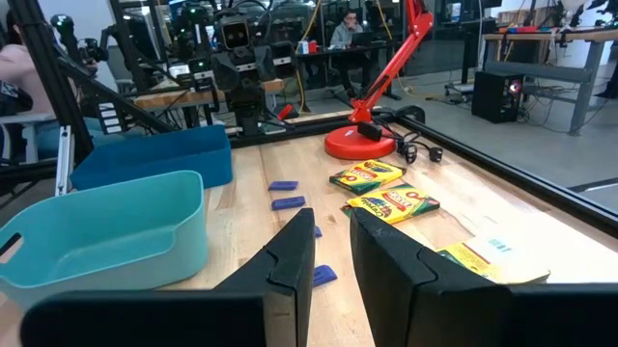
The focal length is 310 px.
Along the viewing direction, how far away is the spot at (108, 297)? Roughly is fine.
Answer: 34 millimeters
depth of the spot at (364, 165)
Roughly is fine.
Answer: 554 millimeters
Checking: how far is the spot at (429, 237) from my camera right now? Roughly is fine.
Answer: 372 millimeters
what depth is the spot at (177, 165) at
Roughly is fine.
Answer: 522 millimeters
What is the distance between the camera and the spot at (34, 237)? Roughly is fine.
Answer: 358 millimeters
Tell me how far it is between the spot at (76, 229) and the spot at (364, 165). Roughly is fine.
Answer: 434 millimeters
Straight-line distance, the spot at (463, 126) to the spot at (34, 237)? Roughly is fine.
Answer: 3663 millimeters
